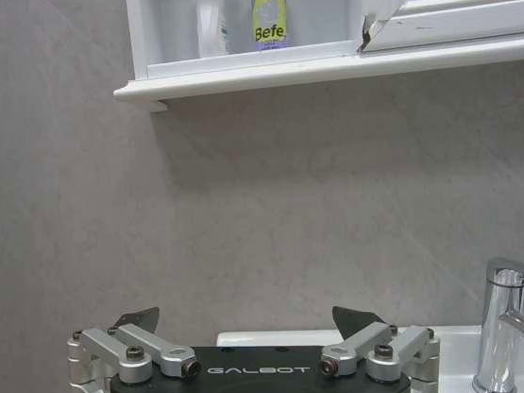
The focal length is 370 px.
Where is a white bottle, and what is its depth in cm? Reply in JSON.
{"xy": [213, 39], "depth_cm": 47.3}
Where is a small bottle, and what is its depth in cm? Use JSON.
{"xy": [270, 32], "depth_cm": 46.5}
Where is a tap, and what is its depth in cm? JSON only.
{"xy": [505, 309], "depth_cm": 46.5}
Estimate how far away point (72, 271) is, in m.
0.64
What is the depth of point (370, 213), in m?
0.56
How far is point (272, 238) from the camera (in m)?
0.58
